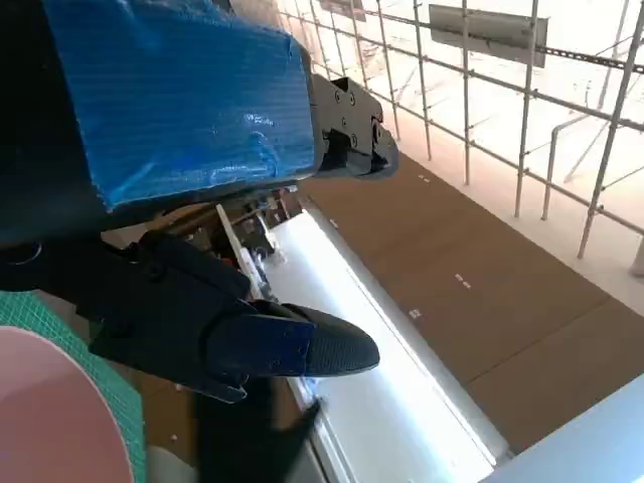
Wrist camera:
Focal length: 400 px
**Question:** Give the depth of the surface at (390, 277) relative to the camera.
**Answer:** That's 243.0 centimetres.

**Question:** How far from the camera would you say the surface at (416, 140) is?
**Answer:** Roughly 367.2 centimetres.

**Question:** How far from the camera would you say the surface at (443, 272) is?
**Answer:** Around 234.4 centimetres.

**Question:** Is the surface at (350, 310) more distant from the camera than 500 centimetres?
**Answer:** nope

